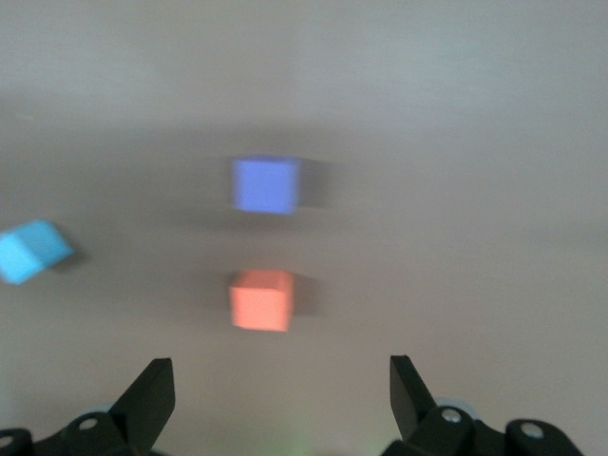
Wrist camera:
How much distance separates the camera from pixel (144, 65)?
approx. 18in
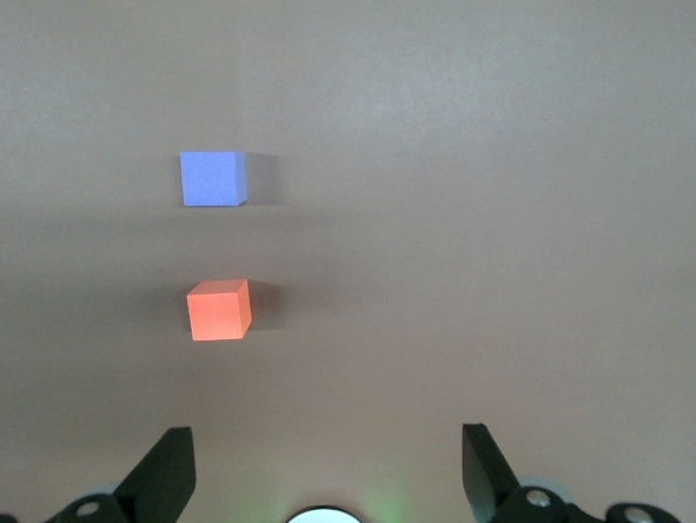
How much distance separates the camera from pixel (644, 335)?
approx. 25in
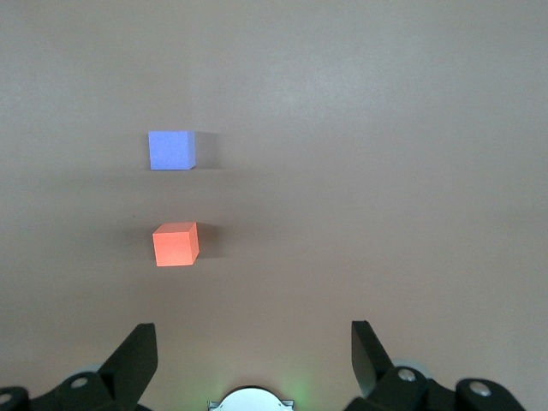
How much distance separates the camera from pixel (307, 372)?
approx. 28in
